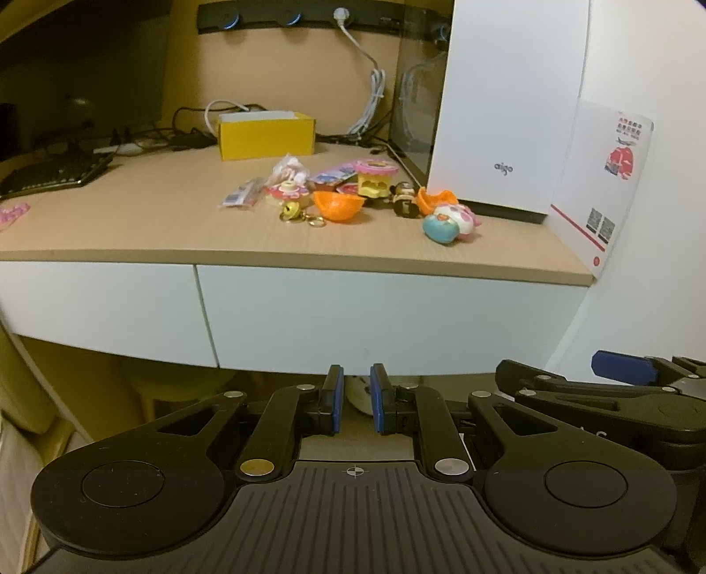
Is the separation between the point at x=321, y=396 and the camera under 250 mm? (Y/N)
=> Y
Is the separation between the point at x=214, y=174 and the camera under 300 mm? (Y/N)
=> N
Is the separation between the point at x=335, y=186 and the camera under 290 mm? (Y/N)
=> N
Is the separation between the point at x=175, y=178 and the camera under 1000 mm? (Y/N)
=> Y
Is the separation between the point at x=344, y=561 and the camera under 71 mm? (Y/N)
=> Y
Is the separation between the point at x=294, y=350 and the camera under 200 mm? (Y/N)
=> N
